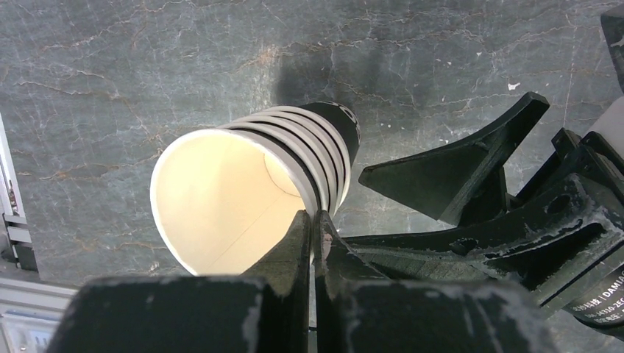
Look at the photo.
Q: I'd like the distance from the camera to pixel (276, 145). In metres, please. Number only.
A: 0.139
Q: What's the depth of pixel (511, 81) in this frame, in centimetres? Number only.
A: 29.4
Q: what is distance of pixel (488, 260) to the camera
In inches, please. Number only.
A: 4.3
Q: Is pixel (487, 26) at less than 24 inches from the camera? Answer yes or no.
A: Yes
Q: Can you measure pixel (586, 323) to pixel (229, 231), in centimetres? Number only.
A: 18.6
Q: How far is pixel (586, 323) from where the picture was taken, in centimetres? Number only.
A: 14.9
